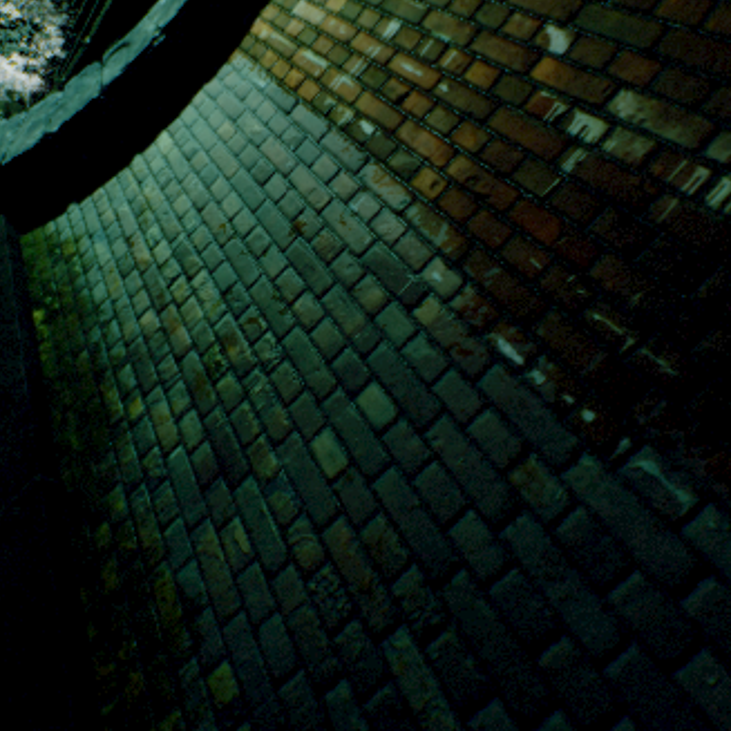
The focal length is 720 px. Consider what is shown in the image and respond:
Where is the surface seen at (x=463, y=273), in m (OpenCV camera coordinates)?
(0.26, -0.26, 1.98)

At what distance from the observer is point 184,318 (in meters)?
2.66

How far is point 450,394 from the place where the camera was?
1858 mm

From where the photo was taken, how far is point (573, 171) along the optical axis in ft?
6.20

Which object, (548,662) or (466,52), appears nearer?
(548,662)

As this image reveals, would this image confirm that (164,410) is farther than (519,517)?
Yes

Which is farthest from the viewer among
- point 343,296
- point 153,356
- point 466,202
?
point 153,356

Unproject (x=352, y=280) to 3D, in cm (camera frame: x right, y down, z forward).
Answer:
(-5, -27, 223)

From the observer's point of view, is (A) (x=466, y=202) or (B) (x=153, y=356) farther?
(B) (x=153, y=356)

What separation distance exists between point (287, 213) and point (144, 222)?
960 mm

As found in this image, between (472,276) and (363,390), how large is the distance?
433 mm

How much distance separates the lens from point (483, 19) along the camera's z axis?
90.8 inches

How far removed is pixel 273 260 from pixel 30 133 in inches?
89.3

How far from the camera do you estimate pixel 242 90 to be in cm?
316

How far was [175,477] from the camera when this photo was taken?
2.32m

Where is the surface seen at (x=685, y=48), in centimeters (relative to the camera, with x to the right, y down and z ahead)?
(80, -80, 180)

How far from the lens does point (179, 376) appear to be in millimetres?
2526

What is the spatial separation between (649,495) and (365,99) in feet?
5.58

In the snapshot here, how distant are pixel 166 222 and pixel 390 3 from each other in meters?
1.32

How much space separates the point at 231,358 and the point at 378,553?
35.5 inches

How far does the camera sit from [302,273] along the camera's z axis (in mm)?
2373

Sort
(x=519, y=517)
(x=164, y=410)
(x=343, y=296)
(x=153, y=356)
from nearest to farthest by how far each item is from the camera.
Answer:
(x=519, y=517) < (x=343, y=296) < (x=164, y=410) < (x=153, y=356)

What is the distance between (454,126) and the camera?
87.3 inches
